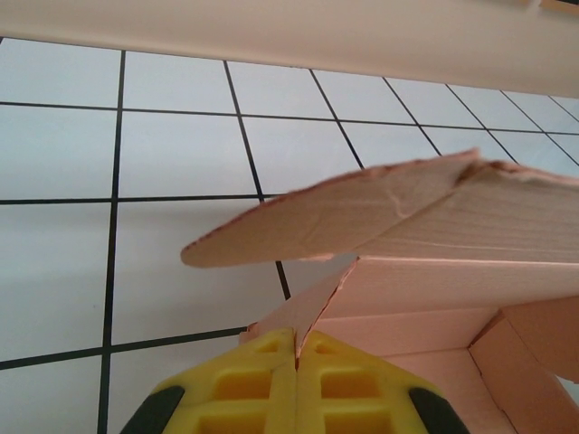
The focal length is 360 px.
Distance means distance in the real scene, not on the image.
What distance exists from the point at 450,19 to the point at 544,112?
19.7 centimetres

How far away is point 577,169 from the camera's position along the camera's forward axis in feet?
1.363

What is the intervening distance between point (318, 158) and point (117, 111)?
0.172m

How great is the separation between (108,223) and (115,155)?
0.063m

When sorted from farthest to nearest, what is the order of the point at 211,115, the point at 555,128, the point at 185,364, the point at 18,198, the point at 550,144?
the point at 555,128 → the point at 550,144 → the point at 211,115 → the point at 18,198 → the point at 185,364

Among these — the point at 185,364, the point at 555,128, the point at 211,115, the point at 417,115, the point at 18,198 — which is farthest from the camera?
the point at 555,128

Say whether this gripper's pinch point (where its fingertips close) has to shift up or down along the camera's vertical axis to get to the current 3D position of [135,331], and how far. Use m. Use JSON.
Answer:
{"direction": "down", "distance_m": 0.024}

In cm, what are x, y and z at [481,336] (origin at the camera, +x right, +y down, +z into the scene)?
(11.9, 7.2, 21.8)

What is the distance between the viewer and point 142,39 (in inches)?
14.61

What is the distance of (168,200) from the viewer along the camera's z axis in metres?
0.245

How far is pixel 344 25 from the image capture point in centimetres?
41.9

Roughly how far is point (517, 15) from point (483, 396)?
19.00 inches

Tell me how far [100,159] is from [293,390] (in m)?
0.245

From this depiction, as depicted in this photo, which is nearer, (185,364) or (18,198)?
(185,364)

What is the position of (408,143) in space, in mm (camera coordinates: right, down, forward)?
(123, -77, 364)

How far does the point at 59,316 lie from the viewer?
181 millimetres

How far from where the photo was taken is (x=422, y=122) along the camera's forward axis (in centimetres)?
39.8

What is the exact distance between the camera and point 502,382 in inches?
8.18

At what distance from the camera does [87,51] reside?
334 mm

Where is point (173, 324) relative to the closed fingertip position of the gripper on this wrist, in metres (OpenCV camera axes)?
(-0.063, 0.022, 0.098)

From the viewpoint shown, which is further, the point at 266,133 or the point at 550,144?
the point at 550,144

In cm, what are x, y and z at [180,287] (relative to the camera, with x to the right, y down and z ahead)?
(-6.2, 3.9, 20.7)

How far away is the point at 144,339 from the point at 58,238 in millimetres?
83

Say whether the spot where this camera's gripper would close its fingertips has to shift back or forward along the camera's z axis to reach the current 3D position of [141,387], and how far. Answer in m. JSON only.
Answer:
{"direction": "forward", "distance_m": 0.076}

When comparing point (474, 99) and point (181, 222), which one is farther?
point (474, 99)

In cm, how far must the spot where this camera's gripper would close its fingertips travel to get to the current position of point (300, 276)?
13.7

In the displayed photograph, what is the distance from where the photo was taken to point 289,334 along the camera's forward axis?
0.089 metres
